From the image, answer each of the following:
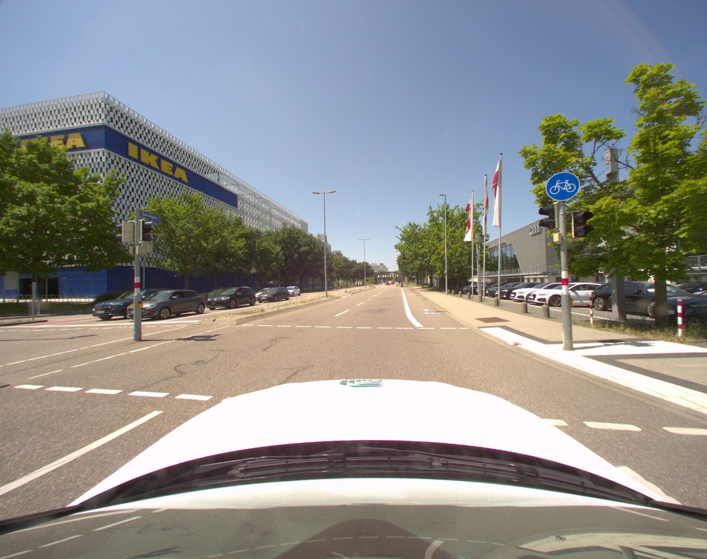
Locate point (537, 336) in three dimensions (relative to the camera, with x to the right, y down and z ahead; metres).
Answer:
(4.73, 1.45, 6.78)

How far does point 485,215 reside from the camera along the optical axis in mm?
18551

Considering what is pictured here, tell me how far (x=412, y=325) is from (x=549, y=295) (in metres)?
10.4

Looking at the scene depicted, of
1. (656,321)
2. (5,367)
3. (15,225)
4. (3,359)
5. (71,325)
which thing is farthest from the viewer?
(15,225)

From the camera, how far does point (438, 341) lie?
665cm

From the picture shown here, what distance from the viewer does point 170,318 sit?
14.0 metres

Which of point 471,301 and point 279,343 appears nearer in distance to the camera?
point 279,343

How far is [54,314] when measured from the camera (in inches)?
831

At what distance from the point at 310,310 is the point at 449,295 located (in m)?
15.8

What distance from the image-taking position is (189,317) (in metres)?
13.9

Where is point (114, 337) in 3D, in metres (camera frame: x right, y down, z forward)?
(-7.34, 1.75, 8.30)

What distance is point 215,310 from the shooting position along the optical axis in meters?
18.8

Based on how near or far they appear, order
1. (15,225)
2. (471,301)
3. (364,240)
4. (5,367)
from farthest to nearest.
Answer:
(364,240), (15,225), (471,301), (5,367)

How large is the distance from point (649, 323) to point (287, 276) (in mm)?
60767

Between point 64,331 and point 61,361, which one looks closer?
point 61,361

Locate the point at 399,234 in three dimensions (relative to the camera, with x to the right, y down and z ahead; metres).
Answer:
(6.88, -6.50, 39.35)

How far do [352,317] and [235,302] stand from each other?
1132 cm

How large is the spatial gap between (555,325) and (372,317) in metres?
6.51

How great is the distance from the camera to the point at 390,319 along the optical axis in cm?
1095

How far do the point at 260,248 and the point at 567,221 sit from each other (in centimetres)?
4073

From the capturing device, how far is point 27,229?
20499 mm

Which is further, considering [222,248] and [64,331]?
[222,248]

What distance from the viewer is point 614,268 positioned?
6763 mm
